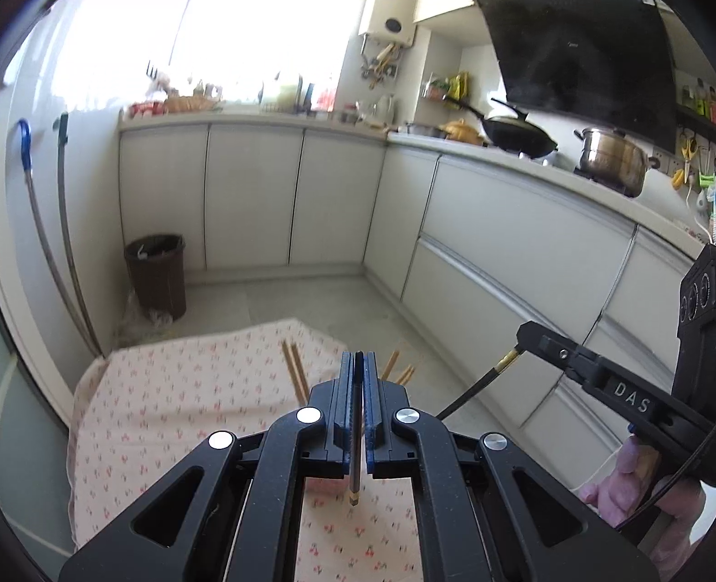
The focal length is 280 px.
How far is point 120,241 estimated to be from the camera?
856mm

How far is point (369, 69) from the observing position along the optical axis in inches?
53.61

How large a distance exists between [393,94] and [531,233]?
144.8 cm

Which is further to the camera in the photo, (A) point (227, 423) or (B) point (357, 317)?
(B) point (357, 317)

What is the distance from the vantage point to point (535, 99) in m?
0.90

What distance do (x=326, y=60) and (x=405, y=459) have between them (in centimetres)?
194.5

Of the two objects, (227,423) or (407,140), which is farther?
(407,140)

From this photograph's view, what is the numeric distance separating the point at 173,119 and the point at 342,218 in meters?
0.90

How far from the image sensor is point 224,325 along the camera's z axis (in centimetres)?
100.4

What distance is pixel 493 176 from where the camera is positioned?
0.72 metres

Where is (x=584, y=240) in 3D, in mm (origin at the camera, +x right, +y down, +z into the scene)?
(534, -121, 498)

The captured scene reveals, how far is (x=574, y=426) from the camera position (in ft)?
1.67

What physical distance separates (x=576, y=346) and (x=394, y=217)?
115.1cm

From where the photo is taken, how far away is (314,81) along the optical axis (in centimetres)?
136.1

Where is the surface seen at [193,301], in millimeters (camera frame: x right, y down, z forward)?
(-725, 44, 1086)

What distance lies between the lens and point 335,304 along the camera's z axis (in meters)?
1.28

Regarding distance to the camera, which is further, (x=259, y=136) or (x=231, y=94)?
(x=231, y=94)

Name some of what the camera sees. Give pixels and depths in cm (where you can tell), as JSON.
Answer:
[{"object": "cherry-print cloth", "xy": [178, 405], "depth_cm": 39.7}, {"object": "dark chopstick", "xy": [355, 468]}, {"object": "brown bin", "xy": [156, 276], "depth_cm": 79.9}]
